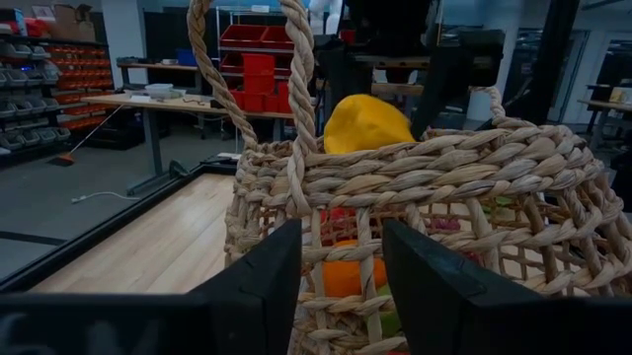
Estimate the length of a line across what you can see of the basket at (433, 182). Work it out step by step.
Real span ≈ 19.0 cm
Opposite edges: (234, 186), (570, 131)
Span in the image = √((570 - 234)² + (186 - 131)²) = 340 px
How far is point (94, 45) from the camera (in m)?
3.68
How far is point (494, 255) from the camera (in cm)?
13.5
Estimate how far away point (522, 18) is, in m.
4.13
